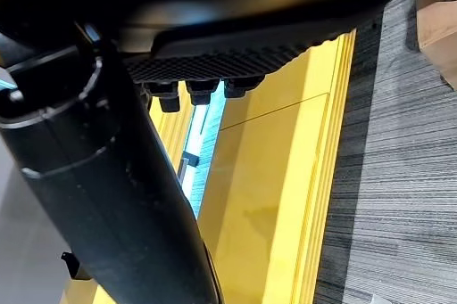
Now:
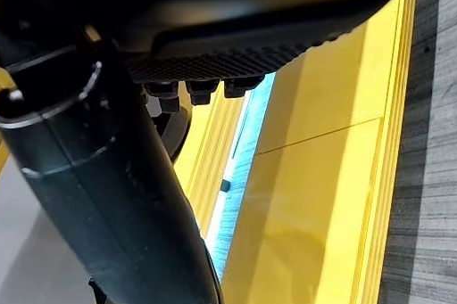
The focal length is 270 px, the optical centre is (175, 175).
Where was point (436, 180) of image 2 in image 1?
[375, 149]
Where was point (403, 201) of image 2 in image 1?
[347, 169]
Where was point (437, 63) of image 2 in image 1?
[382, 40]
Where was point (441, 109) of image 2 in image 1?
[383, 83]
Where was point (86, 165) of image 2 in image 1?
on the gripper
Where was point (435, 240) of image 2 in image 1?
[372, 201]
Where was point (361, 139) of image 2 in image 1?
[309, 113]
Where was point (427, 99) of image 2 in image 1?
[372, 74]
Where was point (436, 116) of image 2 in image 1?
[378, 90]
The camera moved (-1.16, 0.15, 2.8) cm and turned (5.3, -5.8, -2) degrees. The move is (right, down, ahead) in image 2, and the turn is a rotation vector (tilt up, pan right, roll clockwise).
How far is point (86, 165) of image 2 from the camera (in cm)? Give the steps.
In image 1: it moves with the camera, so can't triangulate
Depth: about 5.3 cm
